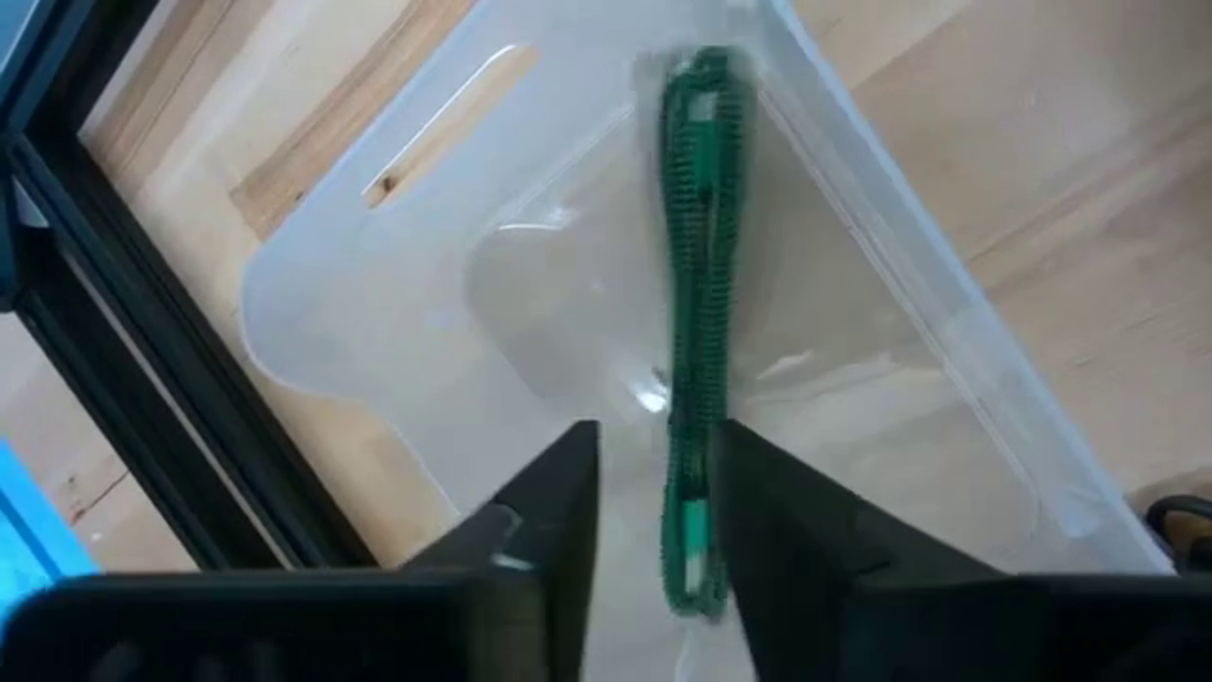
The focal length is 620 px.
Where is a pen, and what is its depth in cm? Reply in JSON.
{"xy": [692, 341], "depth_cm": 18.7}
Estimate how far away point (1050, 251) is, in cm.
16.2
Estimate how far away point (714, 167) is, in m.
0.174
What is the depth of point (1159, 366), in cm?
16.0
